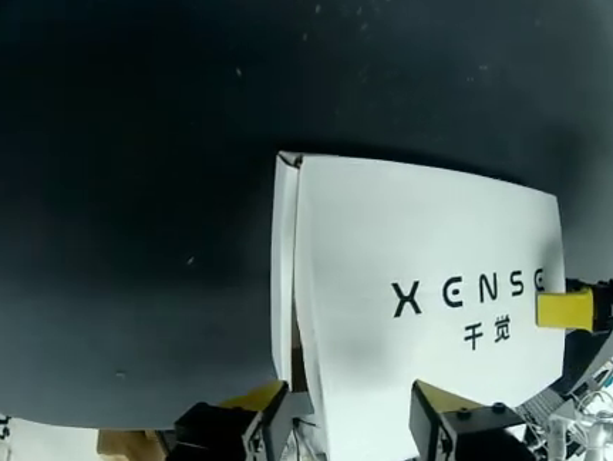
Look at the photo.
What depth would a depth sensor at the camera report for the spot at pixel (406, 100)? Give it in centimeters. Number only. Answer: 15.8
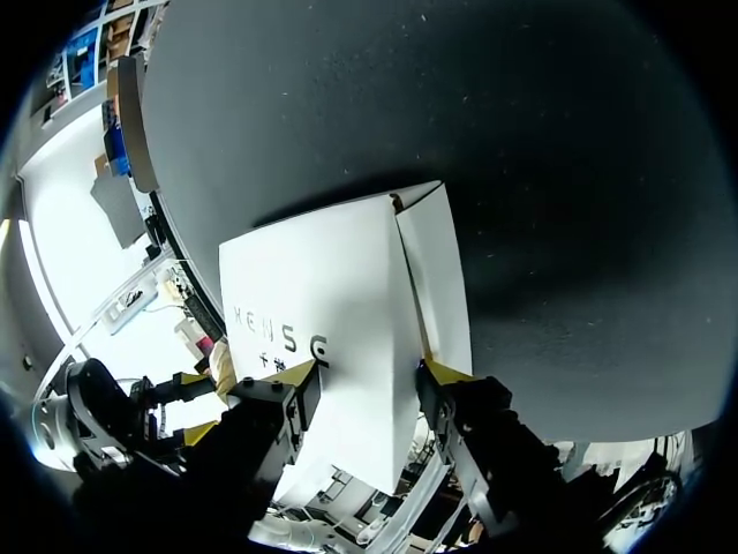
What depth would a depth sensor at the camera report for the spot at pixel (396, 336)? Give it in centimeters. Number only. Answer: 9.5
